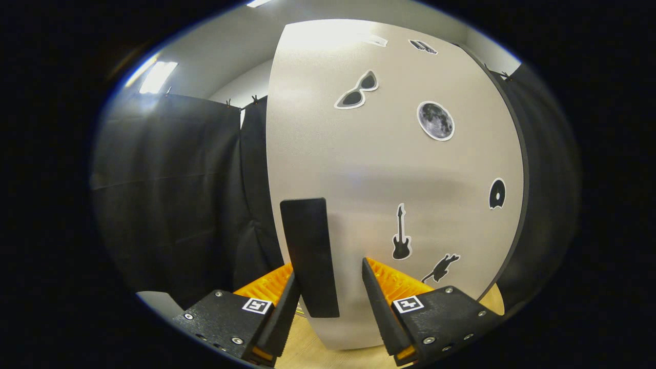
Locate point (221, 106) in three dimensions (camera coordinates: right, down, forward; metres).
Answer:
(-0.801, -0.700, 0.855)

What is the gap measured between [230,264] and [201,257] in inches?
8.51

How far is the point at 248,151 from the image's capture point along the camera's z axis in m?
1.001

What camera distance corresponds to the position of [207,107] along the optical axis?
0.755 m

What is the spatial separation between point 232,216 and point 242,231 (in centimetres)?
13.8

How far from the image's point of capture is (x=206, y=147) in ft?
2.611

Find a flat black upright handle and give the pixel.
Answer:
(309, 246)

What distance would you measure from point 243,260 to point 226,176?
0.641 m

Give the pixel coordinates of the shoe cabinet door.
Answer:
(399, 169)

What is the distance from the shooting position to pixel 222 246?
835 millimetres

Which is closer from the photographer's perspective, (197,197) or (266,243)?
(197,197)

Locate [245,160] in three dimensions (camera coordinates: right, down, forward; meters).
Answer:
(-0.589, -0.242, 1.015)

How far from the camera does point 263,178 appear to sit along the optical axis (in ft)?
3.186

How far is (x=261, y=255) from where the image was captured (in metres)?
0.989

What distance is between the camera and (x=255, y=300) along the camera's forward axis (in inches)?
2.50

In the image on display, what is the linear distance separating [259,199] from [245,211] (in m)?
0.151

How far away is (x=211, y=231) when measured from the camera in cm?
79.2
